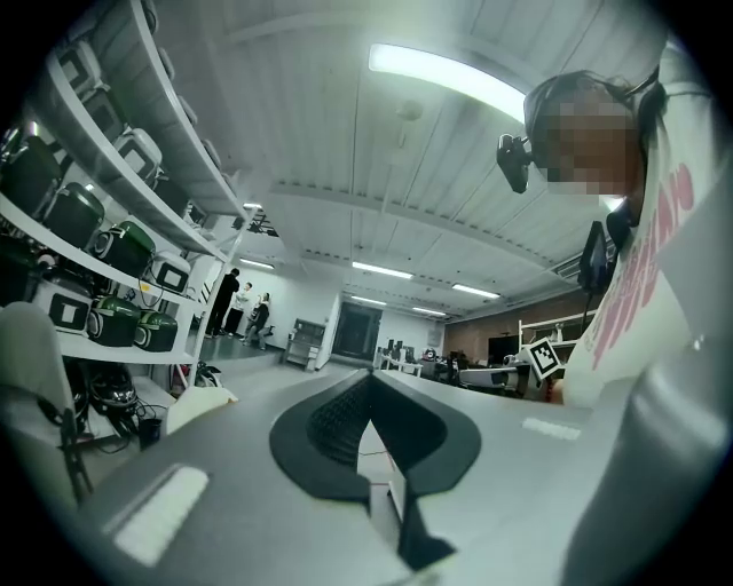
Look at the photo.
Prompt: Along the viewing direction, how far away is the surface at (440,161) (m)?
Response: 1.52 m

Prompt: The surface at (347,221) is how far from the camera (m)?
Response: 2.80 m

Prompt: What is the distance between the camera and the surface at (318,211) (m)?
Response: 2.65 m

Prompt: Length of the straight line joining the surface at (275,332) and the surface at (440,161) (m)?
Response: 5.19 m

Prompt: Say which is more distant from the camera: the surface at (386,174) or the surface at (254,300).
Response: the surface at (254,300)

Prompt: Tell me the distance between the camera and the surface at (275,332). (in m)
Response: 4.44 m

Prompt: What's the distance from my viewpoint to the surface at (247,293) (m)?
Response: 4.61 m

